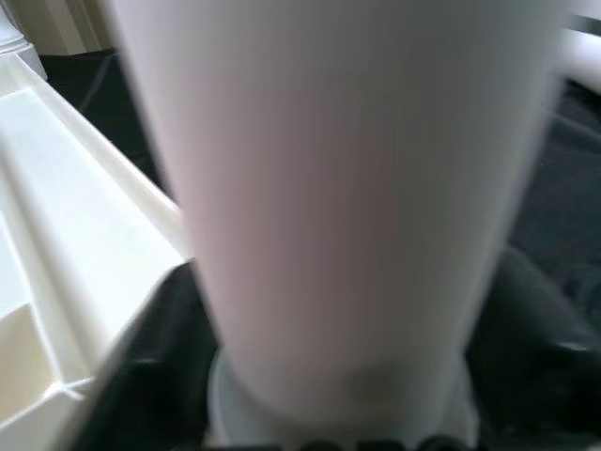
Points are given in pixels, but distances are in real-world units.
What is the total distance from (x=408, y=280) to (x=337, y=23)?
0.116 feet

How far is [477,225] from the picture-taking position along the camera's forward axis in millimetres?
52

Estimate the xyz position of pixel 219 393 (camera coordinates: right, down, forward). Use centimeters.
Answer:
(-1.4, 2.9, 6.3)

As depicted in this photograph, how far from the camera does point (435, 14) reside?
36 millimetres

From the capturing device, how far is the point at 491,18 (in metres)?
0.038

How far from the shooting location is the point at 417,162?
1.76 inches

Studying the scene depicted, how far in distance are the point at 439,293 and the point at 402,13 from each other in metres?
0.039

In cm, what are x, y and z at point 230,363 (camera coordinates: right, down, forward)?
(-1.1, 2.3, 6.2)

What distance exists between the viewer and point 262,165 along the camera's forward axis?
45mm

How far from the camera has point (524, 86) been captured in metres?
0.044

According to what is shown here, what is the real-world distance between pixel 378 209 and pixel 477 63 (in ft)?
0.063

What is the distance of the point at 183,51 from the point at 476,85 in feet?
0.104

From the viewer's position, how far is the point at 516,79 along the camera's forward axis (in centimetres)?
4.2

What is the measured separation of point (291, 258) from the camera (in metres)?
0.052

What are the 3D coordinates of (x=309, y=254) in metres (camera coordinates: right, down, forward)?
(0.001, 0.004, 0.051)

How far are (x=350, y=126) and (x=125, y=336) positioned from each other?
0.052 meters

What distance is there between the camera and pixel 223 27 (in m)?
0.037
